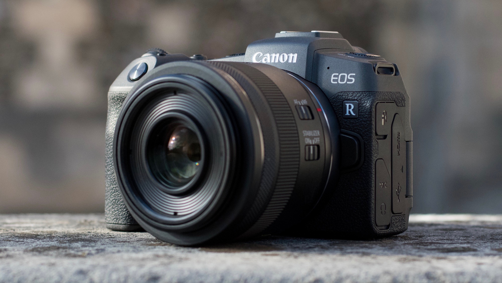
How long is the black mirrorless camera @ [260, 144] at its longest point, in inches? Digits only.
5.0
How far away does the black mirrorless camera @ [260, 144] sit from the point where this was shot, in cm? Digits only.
38.5
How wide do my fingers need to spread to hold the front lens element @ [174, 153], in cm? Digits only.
2.9
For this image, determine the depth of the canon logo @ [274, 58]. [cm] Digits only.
46.2
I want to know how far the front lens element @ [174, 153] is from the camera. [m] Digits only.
0.412
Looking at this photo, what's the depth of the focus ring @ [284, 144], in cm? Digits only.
39.8
